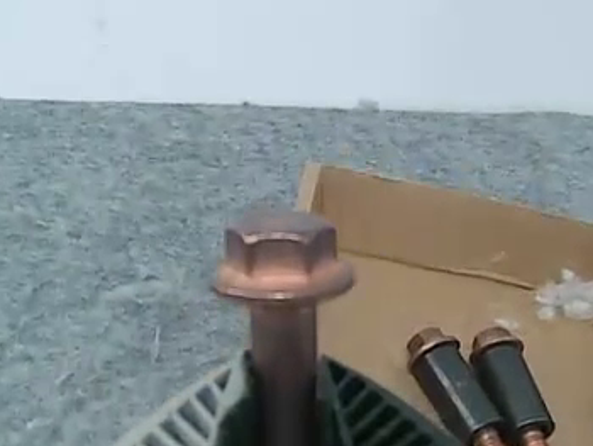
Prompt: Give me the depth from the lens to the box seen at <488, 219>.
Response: 31.3 centimeters.

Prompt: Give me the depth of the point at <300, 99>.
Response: 43.2 centimeters.

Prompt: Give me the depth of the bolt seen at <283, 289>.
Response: 10.6 centimeters.

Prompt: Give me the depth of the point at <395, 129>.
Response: 43.0 centimeters.

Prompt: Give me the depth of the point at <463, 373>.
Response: 25.8 centimeters.

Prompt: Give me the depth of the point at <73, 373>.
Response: 26.1 centimeters.

